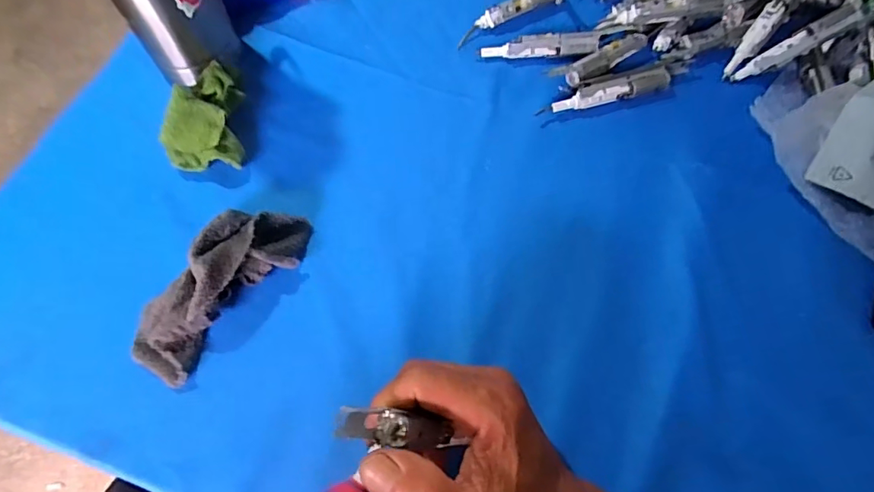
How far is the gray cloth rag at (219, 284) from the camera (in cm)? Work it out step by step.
Opposite edges: (282, 214), (139, 364)
Actual size ≈ 14.9 cm
Size in the image = √((282 − 139)² + (364 − 214)²) = 207 px
Focal length ≈ 520 px
Distance from the camera = focal length × actual size / size in the image = 520 × 14.9 / 207 = 37.4 cm
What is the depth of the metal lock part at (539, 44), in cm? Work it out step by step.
Opposite edges: (480, 49), (600, 42)
Actual size ≈ 11.1 cm
Size in the image = √((600 − 480)² + (49 − 42)²) = 120 px
Distance from the camera = focal length × actual size / size in the image = 520 × 11.1 / 120 = 48.1 cm
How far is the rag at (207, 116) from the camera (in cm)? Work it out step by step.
Opposite edges: (205, 67), (204, 170)
Actual size ≈ 8.9 cm
Size in the image = √((205 − 204)² + (170 − 67)²) = 103 px
Distance from the camera = focal length × actual size / size in the image = 520 × 8.9 / 103 = 44.9 cm
